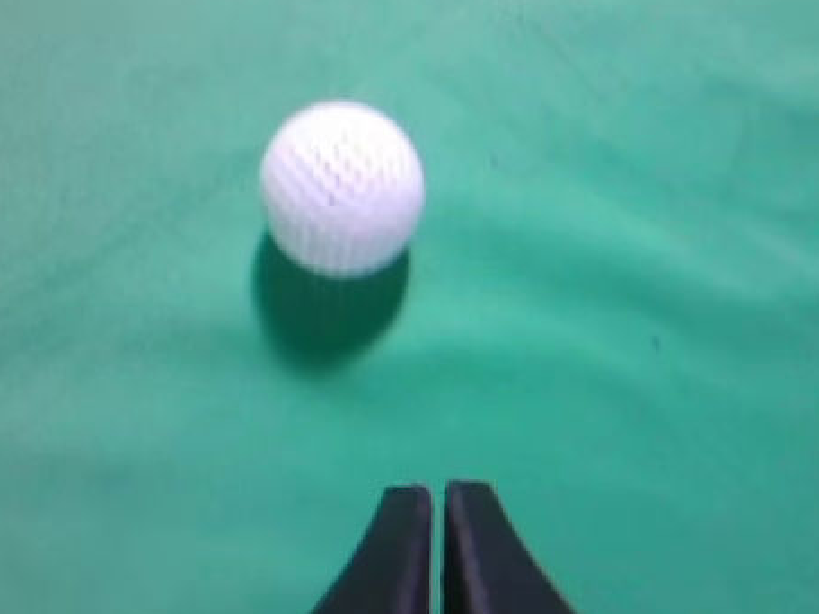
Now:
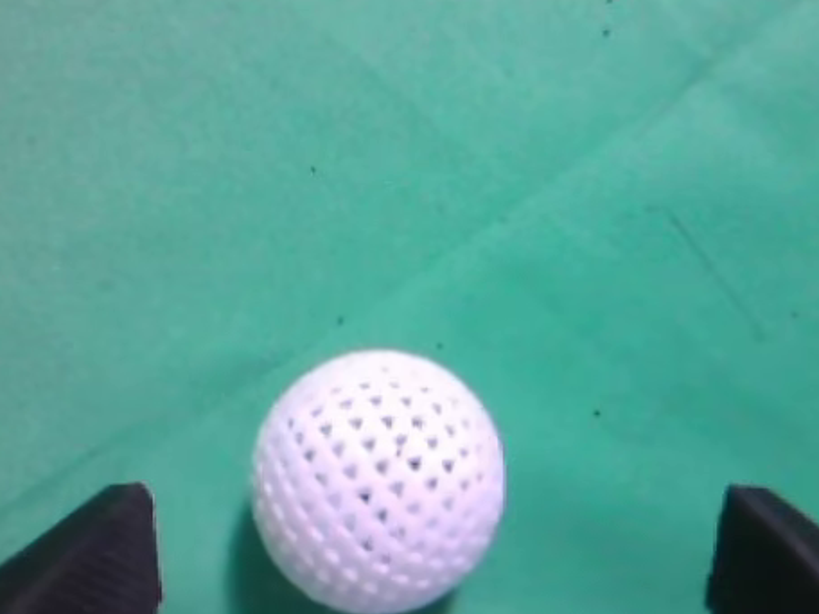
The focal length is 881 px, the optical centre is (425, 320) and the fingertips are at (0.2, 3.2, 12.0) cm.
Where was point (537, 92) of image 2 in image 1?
out of view
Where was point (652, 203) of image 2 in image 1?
[521, 17]
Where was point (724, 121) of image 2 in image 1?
out of view
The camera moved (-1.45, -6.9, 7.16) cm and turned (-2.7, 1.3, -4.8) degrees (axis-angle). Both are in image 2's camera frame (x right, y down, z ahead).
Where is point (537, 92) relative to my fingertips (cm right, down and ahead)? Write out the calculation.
In image 1: out of view, so can't triangulate
Estimated depth ≈ 16.7 cm
Right of the camera = (x − centre x) × depth / focal length = (537 − 425) × 16.7 / 881 = 2.1 cm
Down from the camera = (y − centre y) × depth / focal length = (92 − 320) × 16.7 / 881 = -4.3 cm
From the fingertips = (right, down, depth) − fingertips = (2.1, -4.3, 16.7) − (0.2, 3.2, 12.0) = (1.9, -7.5, 4.7) cm
Between the fingers? no
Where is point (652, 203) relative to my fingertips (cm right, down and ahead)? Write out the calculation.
In image 1: (521, 17)
Lens distortion: small
Without the rotation = (521, 17) rotated by (2.7, -1.3, 4.8) degrees = (529, -21)
Shift in y = -21 − 203 = -224 px
Pixels from centre = -21 − 320 = -341 px
Depth = (focal length × move down − pixels from centre × move ahead) / shift = (881 × (-6.9) − (-341) × 7.16) / (-224) = (-6078.9 − (-2441.56)) / (-224) = -3637.34 / (-224) = 16.2 cm
Right of the camera = (x − centre x) × depth / focal length = (652 − 425) × 16.2 / 881 = 4.2 cm
Down from the camera = (y − centre y) × depth / focal length = (203 − 320) × 16.2 / 881 = -2.2 cm
From the fingertips = (right, down, depth) − fingertips = (4.2, -2.2, 16.2) − (0.2, 3.2, 12.0) = (4.0, -5.4, 4.2) cm
Between the fingers? no
